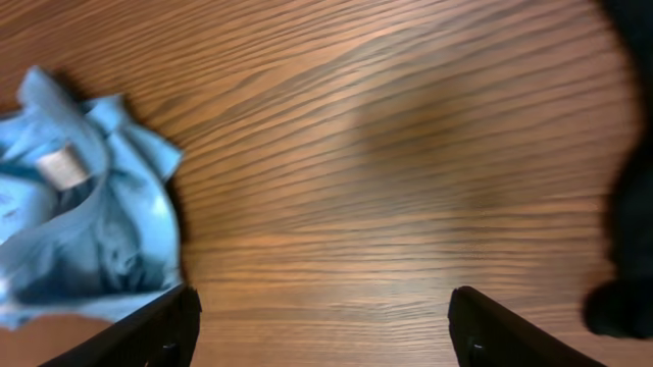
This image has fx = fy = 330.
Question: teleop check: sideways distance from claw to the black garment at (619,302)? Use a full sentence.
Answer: Lining my fingers up with the black garment takes a sideways move of 0.191 meters to the right.

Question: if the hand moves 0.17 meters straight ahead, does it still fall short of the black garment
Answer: No

